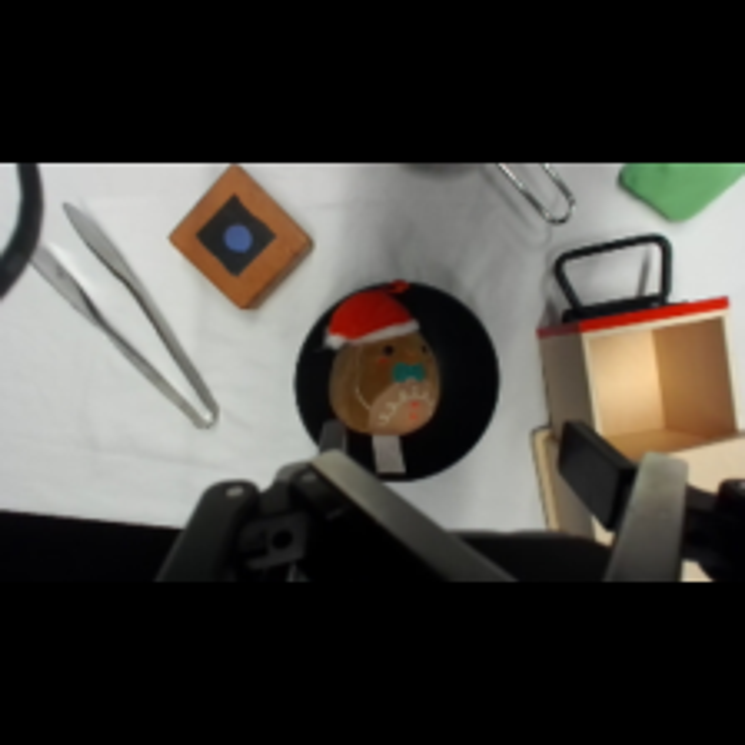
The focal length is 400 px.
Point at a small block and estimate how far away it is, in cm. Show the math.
Location: (237, 234)
Endpoints: (202, 201), (282, 281)
Size in the image = sqrt((282 - 202)^2 + (281 - 201)^2) = 113 px
Real size: about 9.3 cm
Distance from the camera = focal length * real size / size in the image = 400 * 9.3 / 113 = 32.9 cm
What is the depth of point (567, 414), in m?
0.37
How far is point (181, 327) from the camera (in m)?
0.40
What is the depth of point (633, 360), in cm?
40.3
